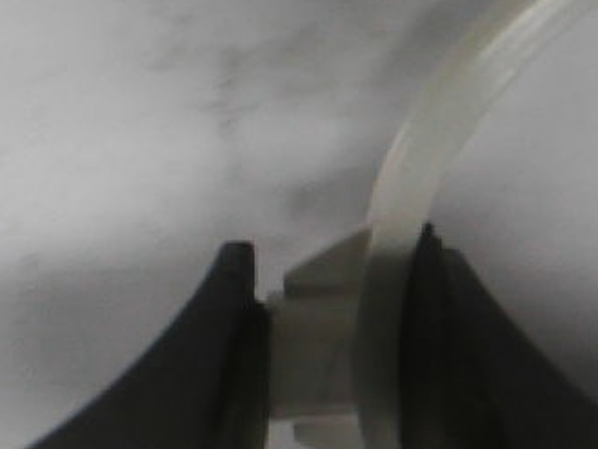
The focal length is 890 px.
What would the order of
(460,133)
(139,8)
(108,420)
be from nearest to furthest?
(108,420), (460,133), (139,8)

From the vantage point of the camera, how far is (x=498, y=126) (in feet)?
0.462

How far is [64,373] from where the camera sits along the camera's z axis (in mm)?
154

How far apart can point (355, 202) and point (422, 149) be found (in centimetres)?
2.8

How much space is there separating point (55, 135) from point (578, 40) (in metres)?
0.085

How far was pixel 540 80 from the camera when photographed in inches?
5.46

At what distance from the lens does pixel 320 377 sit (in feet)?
0.418

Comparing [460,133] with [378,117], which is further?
[378,117]

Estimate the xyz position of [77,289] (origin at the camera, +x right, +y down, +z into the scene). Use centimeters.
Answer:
(-3.6, 1.0, 15.1)

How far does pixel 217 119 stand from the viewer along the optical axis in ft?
0.468

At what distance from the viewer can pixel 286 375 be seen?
127mm

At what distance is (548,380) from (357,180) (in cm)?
6.1

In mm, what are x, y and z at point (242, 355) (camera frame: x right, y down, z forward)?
(-6, 14, 103)

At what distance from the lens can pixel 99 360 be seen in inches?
6.03

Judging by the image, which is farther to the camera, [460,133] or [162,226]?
[162,226]

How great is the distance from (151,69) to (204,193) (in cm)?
2.2

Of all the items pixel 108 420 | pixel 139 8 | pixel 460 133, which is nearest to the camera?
pixel 108 420

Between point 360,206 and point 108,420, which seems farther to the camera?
point 360,206

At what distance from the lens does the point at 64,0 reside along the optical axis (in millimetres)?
139

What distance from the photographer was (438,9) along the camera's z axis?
0.137 meters

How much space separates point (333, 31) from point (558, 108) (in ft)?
0.125

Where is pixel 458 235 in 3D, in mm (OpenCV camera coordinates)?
(26, 2, 146)
